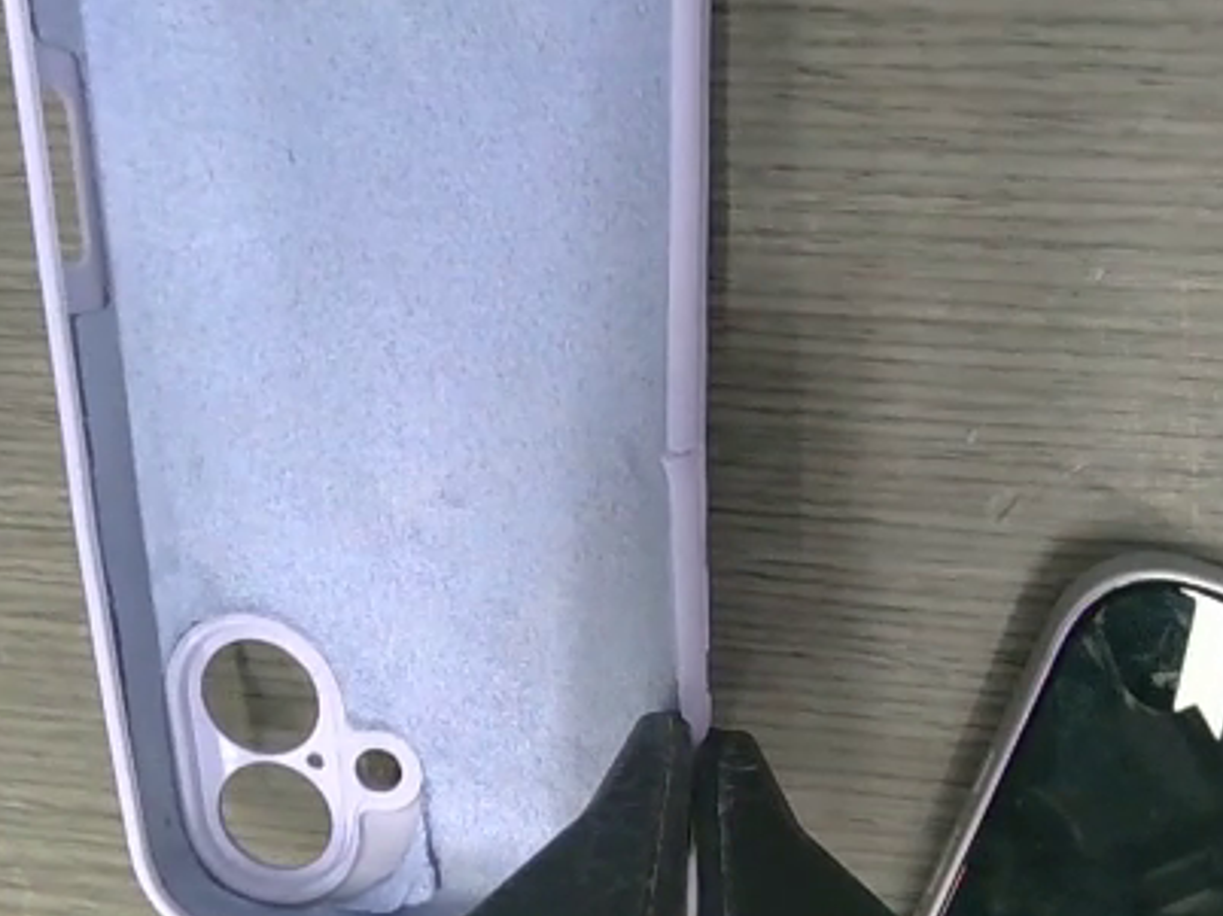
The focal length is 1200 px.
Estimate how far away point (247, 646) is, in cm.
16.0
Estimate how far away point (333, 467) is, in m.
0.147
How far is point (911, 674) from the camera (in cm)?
15.4
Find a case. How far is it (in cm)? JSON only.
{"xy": [369, 181], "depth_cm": 13.7}
